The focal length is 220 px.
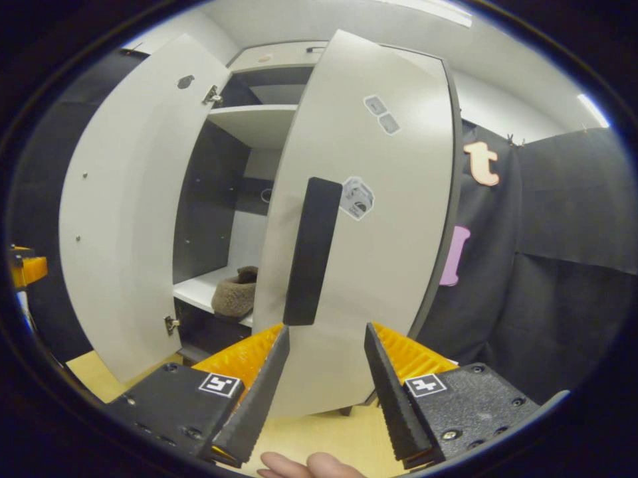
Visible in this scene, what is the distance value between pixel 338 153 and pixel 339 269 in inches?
6.00

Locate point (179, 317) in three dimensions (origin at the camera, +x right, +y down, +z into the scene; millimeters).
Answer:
(-335, 210, 396)

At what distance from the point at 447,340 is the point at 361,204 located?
104.1 centimetres

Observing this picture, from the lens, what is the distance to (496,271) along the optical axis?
0.73 m

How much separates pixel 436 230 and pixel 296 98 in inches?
21.67

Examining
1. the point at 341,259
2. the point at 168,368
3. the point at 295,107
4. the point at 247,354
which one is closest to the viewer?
the point at 168,368

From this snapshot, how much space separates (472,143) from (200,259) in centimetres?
121.8

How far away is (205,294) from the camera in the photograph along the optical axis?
15.86 inches

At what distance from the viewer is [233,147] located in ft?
1.70

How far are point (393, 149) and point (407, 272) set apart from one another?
6.95 inches

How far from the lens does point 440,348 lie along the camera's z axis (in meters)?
0.82

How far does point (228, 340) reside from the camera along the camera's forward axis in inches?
19.51

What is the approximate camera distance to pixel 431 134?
233mm

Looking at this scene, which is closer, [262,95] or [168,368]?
[168,368]

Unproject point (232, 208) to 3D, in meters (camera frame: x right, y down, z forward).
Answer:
(-0.267, -0.110, 0.616)

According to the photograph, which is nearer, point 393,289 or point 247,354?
point 247,354

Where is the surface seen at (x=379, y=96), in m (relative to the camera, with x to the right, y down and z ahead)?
(0.081, -0.222, 0.220)

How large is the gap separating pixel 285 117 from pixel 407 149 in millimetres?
270

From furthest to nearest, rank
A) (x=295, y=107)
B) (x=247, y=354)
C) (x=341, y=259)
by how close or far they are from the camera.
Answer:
(x=295, y=107), (x=341, y=259), (x=247, y=354)

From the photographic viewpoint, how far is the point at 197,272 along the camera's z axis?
48.0 centimetres

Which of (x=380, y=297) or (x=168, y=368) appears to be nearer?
(x=168, y=368)

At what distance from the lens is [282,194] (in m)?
0.22

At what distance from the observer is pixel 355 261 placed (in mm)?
241
